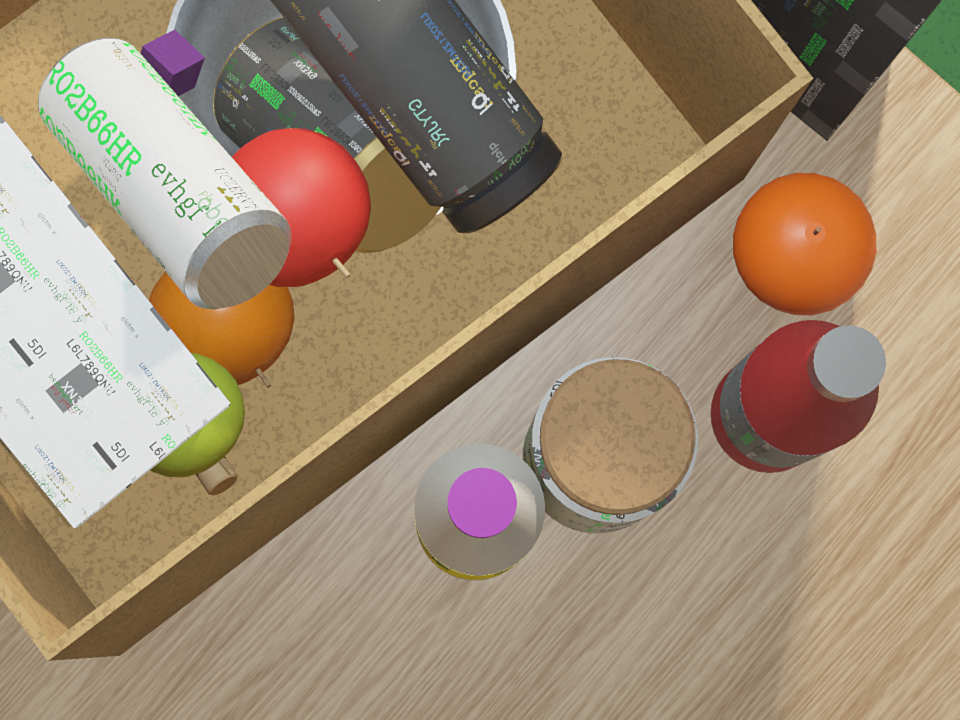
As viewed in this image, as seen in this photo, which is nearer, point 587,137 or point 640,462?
point 640,462

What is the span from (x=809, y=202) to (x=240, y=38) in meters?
0.301

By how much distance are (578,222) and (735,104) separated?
0.129 meters

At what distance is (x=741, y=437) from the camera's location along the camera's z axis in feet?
3.638

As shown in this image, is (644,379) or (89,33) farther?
(89,33)

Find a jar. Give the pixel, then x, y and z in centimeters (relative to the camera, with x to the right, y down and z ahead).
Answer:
[611, 444], at (5.9, 3.8, 103.6)

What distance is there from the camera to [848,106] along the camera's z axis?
1.128 m

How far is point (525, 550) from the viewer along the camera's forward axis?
1048 millimetres

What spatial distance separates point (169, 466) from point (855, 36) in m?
0.369

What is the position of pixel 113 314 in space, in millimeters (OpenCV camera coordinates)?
(-155, -19, 983)

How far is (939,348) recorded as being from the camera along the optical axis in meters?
1.190

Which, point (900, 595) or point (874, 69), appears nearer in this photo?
point (874, 69)

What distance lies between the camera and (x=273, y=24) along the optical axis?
1.130 m

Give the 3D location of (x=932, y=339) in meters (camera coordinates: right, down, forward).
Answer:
(0.232, -0.011, 1.190)

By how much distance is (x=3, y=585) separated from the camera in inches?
37.32

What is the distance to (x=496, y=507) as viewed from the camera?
3.281 ft

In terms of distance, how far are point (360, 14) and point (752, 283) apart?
26.1 cm

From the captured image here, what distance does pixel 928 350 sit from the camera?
3.903 ft

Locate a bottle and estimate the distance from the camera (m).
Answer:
(478, 511), 1.000 m
